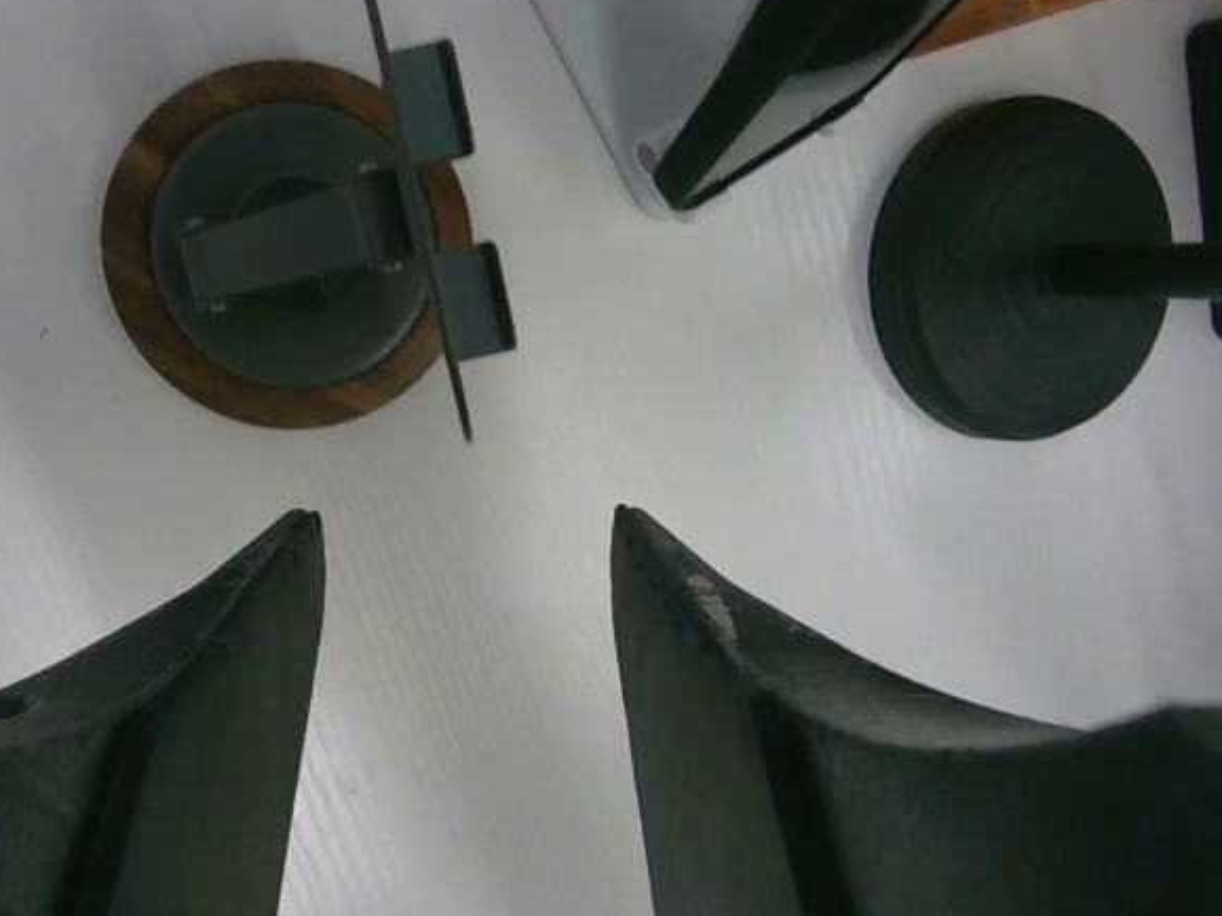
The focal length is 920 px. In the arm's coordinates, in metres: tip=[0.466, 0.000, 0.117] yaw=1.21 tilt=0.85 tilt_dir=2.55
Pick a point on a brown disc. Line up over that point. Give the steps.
Brown disc: pixel (241, 87)
Spot straight below the gripper: (375, 457)
Offset right in the image ≈ -0.034 m
Offset up in the image ≈ 0.095 m
Image right, in the arm's axes = (cos(yaw), sin(yaw)) = (cos(1.21), sin(1.21)) = (0.353, 0.936)
Image up, in the arm's axes = (-sin(yaw), cos(yaw)) = (-0.936, 0.353)
Move = offset right · image right + offset up · image up = -0.034 · (0.353, 0.936) + 0.095 · (-0.936, 0.353) = (-0.101, 0.002) m
Target = tip + move = (0.466, 0.000) + (-0.101, 0.002) = (0.365, 0.002) m
Length of the move = √((-0.101)² + 0.002²) = 0.101 m
Already lined up (within 0.02 m)? 0.101 ≥ 0.02, so no
